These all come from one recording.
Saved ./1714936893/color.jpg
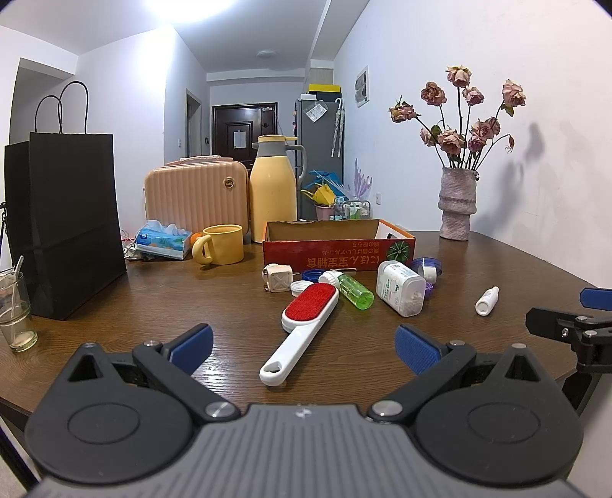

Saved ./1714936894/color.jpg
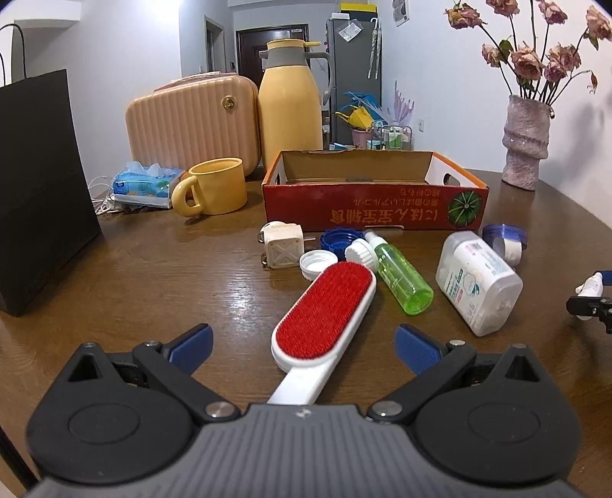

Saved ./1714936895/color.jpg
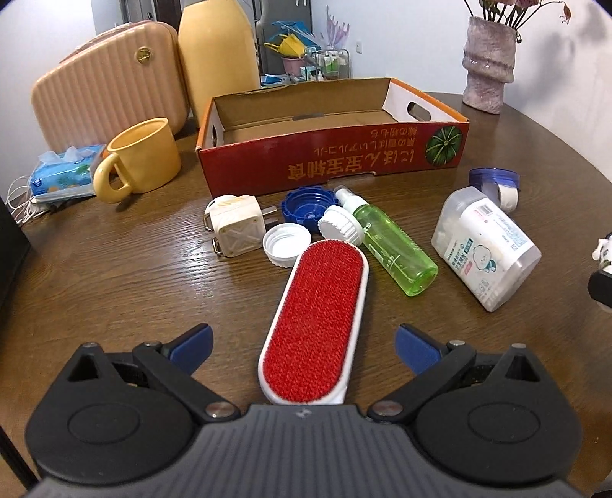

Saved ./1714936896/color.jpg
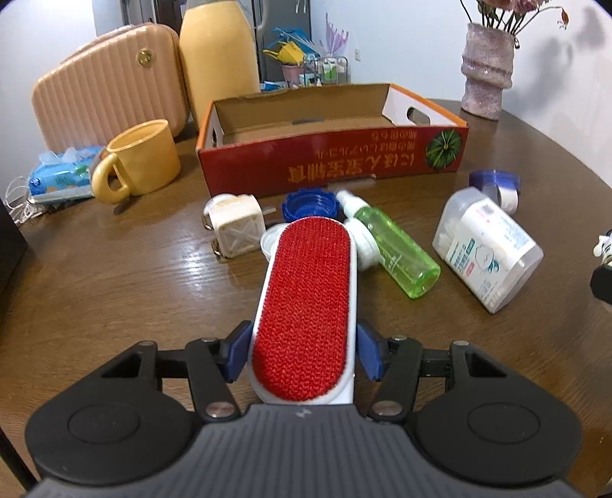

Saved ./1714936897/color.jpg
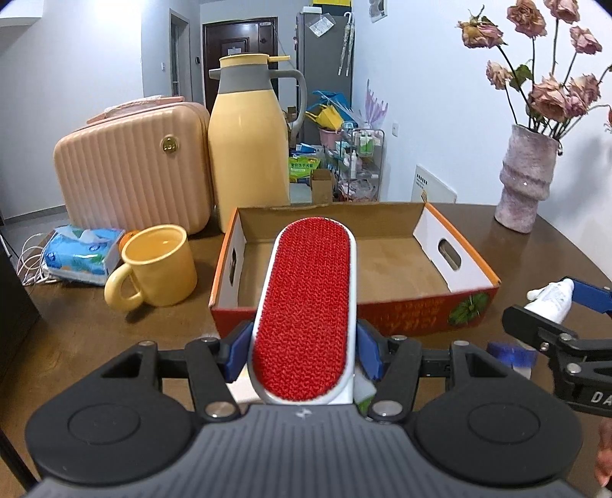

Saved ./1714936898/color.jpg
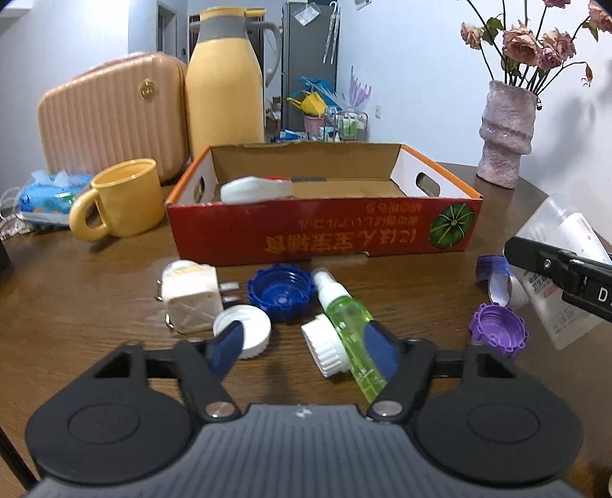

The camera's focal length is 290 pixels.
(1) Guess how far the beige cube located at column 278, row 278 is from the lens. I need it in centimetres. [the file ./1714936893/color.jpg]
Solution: About 50.1cm from the camera.
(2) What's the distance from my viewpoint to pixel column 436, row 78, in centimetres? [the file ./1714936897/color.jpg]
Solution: The camera is 112.5cm from pixel column 436, row 78.
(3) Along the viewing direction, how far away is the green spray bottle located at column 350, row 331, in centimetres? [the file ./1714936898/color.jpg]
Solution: Close to 18.2cm.
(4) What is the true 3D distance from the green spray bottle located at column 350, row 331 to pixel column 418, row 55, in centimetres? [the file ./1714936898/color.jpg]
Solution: Looks like 151.2cm.
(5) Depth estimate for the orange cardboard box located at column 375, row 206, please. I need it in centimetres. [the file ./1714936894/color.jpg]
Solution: Close to 37.2cm.
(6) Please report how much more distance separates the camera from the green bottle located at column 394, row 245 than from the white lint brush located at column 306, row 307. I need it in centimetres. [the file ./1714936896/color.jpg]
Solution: 6.7cm behind.
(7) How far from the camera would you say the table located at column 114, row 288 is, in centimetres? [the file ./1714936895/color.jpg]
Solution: 23.9cm or so.
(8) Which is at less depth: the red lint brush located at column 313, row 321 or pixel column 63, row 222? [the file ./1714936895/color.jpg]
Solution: The red lint brush located at column 313, row 321 is closest.
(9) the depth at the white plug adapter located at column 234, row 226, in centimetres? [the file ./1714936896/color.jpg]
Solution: I'd say 23.1cm.
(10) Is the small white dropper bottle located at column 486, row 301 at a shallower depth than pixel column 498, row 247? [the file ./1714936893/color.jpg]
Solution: Yes
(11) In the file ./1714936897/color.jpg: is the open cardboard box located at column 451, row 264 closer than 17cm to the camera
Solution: No
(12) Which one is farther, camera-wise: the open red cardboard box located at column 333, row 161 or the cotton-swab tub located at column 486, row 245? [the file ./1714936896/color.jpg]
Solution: I think the open red cardboard box.
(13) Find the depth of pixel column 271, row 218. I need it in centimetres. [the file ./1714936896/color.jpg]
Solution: 28.6cm, roughly.
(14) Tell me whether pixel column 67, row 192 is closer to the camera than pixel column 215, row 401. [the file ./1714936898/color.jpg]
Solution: No
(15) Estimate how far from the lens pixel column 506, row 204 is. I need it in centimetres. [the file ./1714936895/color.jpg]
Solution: It's about 24.8cm away.
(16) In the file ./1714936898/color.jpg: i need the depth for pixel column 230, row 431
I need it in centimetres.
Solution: That's 5.1cm.
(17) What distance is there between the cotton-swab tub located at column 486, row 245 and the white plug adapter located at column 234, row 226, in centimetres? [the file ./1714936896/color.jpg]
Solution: roughly 19.8cm
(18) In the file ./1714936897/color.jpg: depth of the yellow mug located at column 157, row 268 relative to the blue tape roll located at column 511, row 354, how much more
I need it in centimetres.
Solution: Around 9.3cm, I think.
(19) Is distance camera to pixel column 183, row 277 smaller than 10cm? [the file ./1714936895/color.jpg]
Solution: No
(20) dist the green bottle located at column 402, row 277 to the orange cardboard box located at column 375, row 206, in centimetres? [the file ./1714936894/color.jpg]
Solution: Roughly 14.2cm in a straight line.
